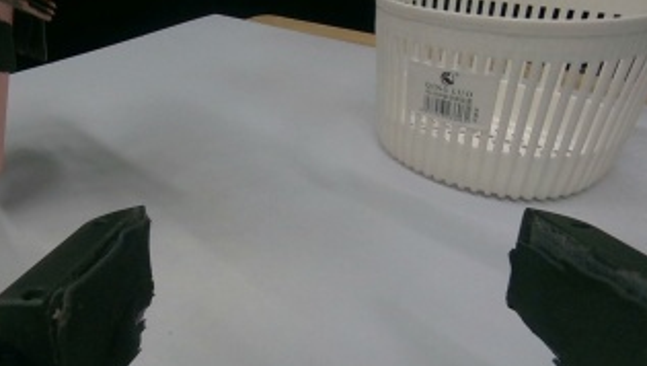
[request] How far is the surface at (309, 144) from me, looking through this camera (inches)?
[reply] About 13.0 inches
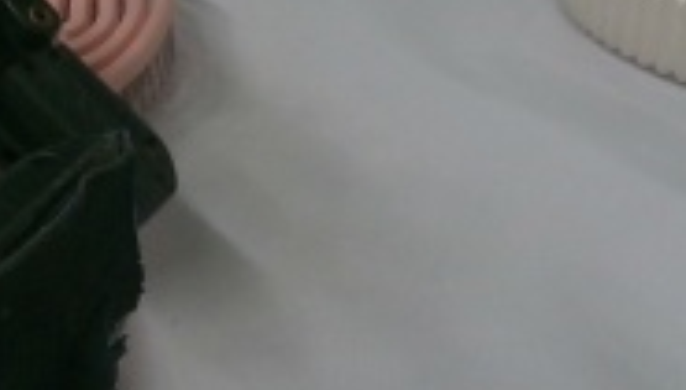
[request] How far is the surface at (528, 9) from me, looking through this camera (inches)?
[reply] About 12.4 inches
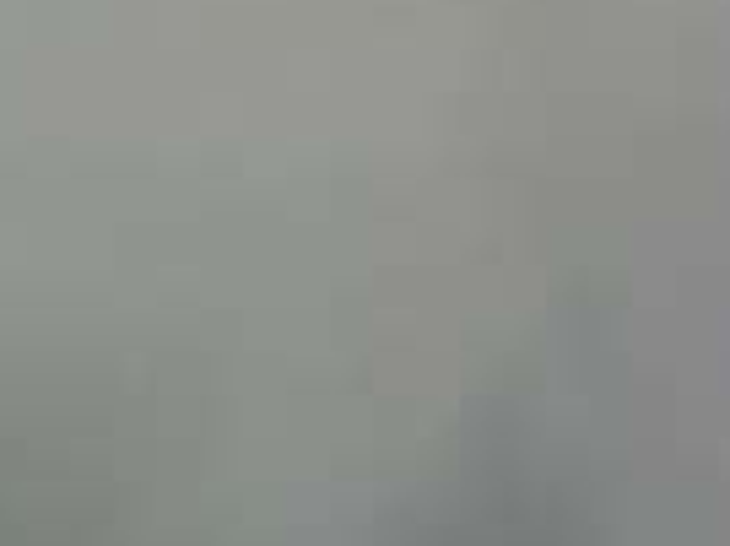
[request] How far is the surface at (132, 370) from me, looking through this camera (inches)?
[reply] About 6.3 inches
